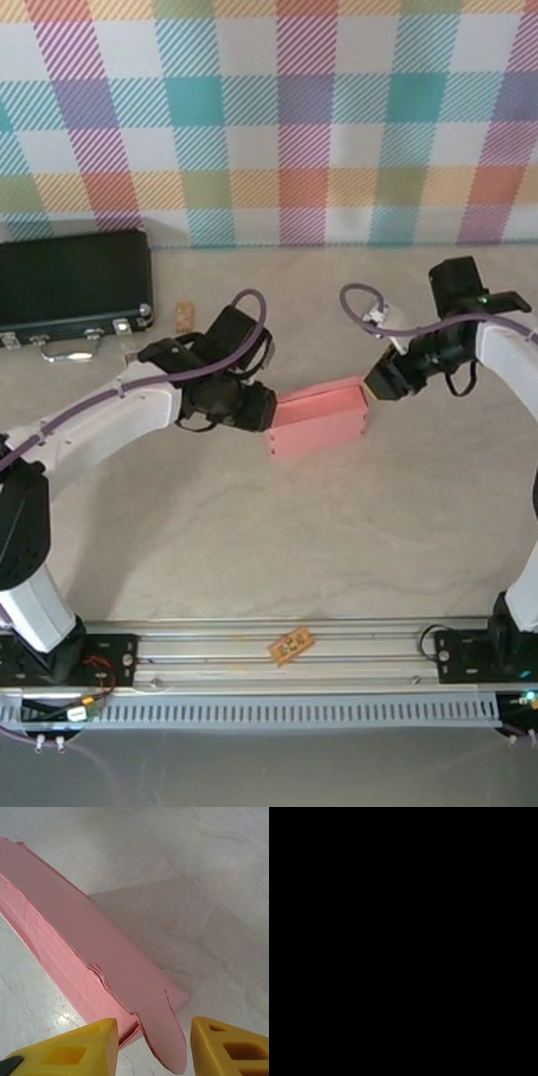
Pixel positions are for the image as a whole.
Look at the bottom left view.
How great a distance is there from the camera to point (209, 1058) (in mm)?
64

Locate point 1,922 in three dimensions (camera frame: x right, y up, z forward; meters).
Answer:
(-0.159, 0.023, 0.295)

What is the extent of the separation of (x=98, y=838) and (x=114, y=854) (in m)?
0.032

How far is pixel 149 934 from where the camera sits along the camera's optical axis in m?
0.234

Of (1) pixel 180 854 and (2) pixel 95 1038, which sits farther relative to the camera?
(1) pixel 180 854

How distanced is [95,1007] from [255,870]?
0.623 ft

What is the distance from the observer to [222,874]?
0.735 feet

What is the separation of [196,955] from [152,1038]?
0.443 feet

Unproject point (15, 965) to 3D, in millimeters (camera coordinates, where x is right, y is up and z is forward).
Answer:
(-134, -27, 276)

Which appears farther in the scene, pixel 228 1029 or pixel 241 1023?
pixel 241 1023

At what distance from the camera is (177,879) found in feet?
0.779

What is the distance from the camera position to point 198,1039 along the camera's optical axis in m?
0.080

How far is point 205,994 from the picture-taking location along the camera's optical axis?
20.7 centimetres

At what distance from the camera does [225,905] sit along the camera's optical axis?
0.217 metres

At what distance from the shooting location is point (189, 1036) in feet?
0.669

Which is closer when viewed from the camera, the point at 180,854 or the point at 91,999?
the point at 91,999

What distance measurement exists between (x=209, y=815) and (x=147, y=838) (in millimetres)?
69
